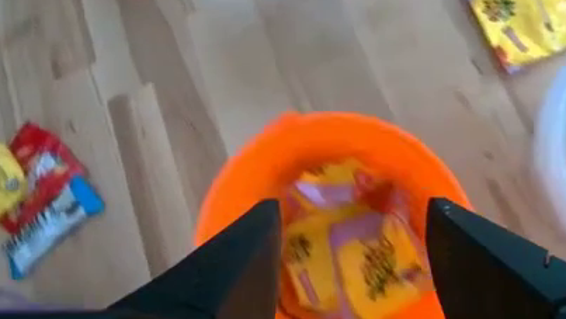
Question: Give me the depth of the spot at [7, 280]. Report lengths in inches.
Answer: About 15.5 inches.

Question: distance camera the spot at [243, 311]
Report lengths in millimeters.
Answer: About 72 millimeters.

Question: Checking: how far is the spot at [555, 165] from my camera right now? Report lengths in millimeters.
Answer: About 225 millimeters.

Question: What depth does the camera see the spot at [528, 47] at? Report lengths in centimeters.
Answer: About 33.0 centimeters.

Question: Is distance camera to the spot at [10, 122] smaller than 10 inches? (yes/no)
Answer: No.

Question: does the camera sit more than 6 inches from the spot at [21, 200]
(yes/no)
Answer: Yes.

